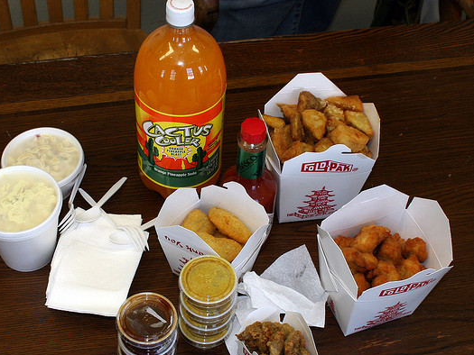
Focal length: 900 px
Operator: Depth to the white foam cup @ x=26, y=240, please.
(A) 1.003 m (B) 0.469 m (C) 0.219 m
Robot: A
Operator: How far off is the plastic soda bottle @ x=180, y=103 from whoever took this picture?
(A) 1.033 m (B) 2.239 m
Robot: A
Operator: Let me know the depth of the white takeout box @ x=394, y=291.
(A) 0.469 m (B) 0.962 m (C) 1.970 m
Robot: B
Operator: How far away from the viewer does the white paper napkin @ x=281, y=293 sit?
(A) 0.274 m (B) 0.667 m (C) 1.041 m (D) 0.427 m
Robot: C
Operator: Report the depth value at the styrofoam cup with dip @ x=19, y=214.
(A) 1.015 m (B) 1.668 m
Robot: A
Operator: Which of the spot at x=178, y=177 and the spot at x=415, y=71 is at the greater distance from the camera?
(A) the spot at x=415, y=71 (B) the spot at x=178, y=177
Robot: A
